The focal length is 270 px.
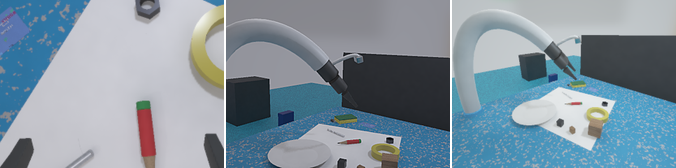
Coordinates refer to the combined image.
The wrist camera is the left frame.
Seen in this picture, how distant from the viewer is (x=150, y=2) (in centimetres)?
37.5

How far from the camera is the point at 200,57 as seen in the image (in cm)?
32.6

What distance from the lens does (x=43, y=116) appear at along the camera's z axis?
0.38 m

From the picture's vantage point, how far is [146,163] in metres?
0.33

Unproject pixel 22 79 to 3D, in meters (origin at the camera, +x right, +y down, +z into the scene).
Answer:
(-0.124, -0.008, 0.396)

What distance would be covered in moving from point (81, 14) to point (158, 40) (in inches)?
4.66

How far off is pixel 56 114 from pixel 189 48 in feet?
0.65

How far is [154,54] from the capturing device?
0.36 m

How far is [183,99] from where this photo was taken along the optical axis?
0.35 m

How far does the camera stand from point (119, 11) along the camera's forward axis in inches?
15.05

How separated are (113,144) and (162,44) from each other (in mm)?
146

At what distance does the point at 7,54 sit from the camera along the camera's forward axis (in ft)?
1.33

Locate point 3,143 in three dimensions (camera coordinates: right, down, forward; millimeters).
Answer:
(-141, 77, 386)

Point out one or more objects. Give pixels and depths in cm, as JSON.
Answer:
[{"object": "marker", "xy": [147, 139], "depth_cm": 33.0}]
